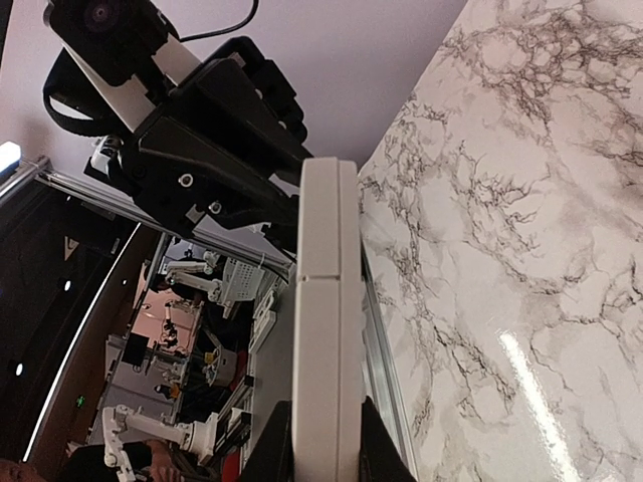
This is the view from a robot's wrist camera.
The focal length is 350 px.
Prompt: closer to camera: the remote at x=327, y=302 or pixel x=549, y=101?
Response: The remote at x=327, y=302.

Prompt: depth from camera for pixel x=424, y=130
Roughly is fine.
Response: 50 centimetres.

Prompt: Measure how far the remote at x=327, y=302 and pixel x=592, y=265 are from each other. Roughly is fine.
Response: 23 centimetres.

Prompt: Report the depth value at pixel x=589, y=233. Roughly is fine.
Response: 20 centimetres.

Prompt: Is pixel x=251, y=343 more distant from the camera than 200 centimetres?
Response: No.

